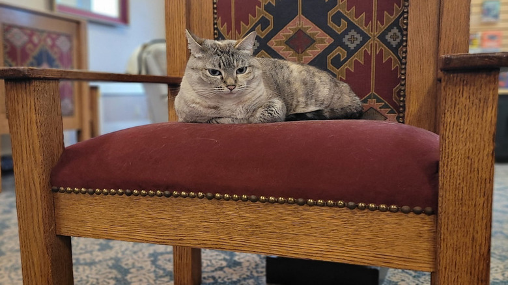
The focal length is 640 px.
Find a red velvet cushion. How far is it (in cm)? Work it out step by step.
Location: (262, 161)
Edge pixels: (62, 159), (437, 164)
Apparent span = sqrt((437 - 62)^2 + (164 - 159)^2) = 375 px
Real span: about 51.8 cm
Depth = focal length * real span / apparent span = 640 * 51.8 / 375 = 88.4 cm
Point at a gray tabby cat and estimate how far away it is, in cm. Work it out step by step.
Location: (256, 87)
Edge pixels: (183, 77), (359, 101)
Apparent span = sqrt((359 - 183)^2 + (101 - 77)^2) = 178 px
Real span: about 32.3 cm
Depth = focal length * real span / apparent span = 640 * 32.3 / 178 = 116.1 cm
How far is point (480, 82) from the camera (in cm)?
79.0
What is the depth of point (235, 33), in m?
1.300
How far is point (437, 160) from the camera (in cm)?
82.9
